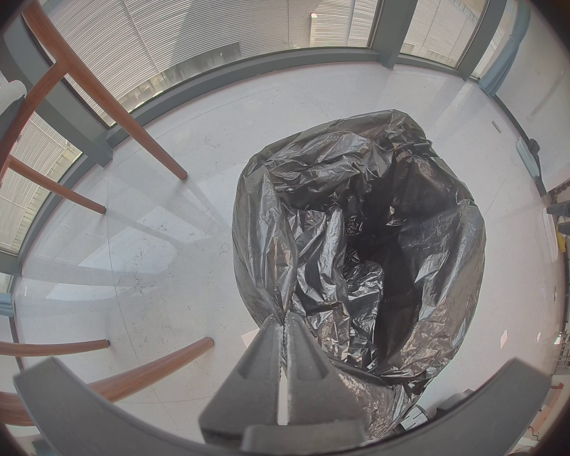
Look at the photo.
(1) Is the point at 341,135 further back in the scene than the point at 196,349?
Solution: no
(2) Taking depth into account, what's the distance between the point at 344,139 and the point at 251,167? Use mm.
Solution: 74 millimeters
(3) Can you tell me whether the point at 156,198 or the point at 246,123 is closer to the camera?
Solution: the point at 156,198
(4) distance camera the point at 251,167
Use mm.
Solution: 124 millimeters
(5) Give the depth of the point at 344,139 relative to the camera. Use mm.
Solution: 115 millimeters
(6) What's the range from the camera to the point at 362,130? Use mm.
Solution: 117 millimeters
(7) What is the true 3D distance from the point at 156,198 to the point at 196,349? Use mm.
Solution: 390 millimeters
